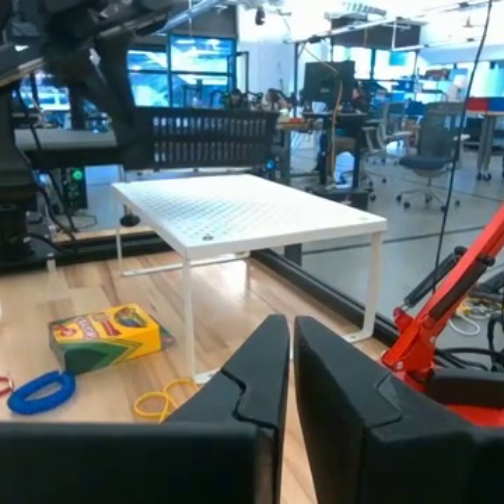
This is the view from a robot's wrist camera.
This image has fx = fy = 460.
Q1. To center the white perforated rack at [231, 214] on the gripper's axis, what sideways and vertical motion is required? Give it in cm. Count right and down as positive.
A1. (-3.6, 7.1)

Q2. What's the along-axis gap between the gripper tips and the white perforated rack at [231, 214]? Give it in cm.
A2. 36.9

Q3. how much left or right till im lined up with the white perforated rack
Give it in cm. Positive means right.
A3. -3.6

